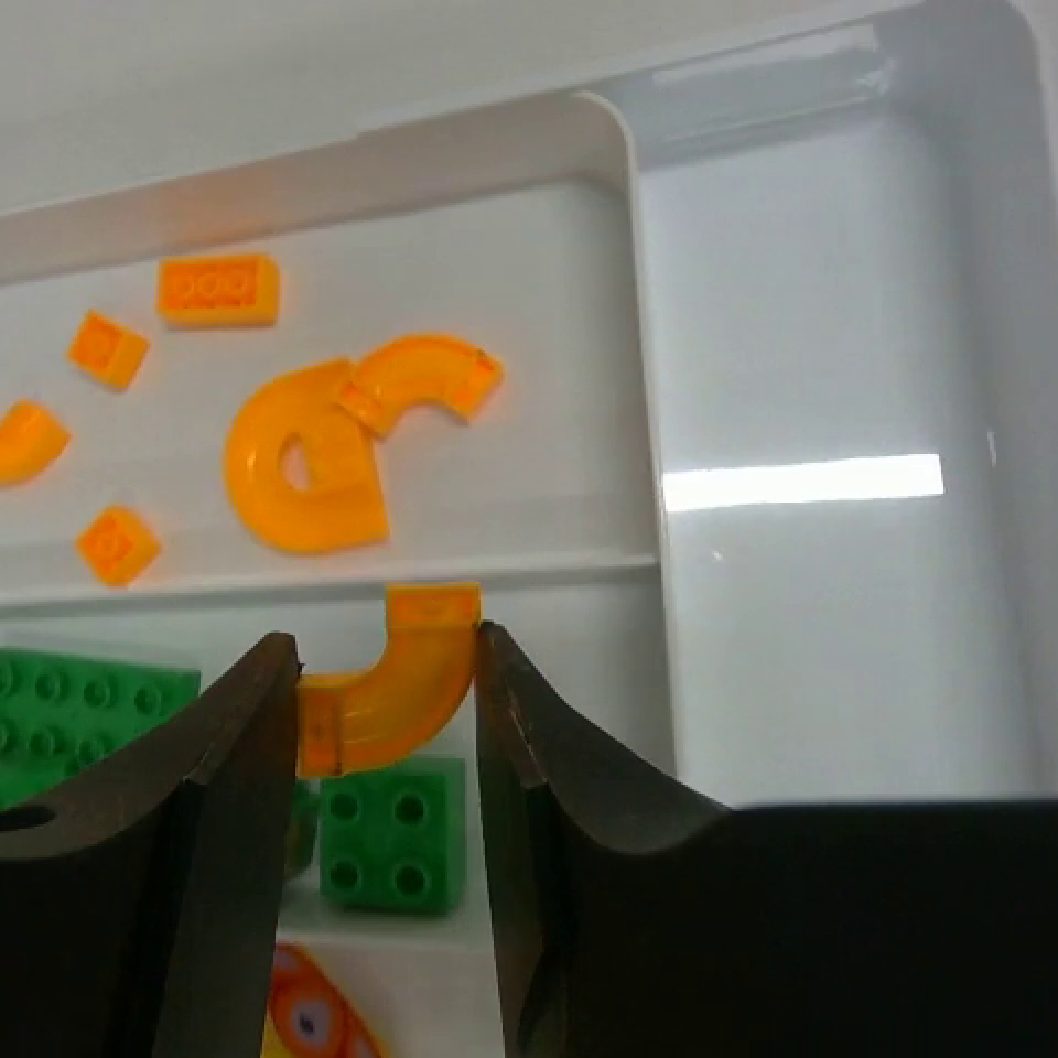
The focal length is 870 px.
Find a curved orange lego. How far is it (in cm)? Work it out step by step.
Pixel: (362, 721)
Opposite edges: (389, 587), (389, 763)
Size in the image = 763 - 587 = 176 px
True size ≈ 3.0 cm
Depth = focal length · true size / size in the image = 870 · 3.0 / 176 = 14.8 cm
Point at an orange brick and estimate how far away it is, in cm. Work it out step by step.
Pixel: (206, 292)
Opposite edges: (217, 259), (219, 326)
Size in the image = √((219 - 217)² + (326 - 259)²) = 67 px
True size ≈ 1.7 cm
Depth = focal length · true size / size in the image = 870 · 1.7 / 67 = 22.1 cm
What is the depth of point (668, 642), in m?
0.195
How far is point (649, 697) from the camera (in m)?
0.205
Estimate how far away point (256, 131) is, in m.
0.245
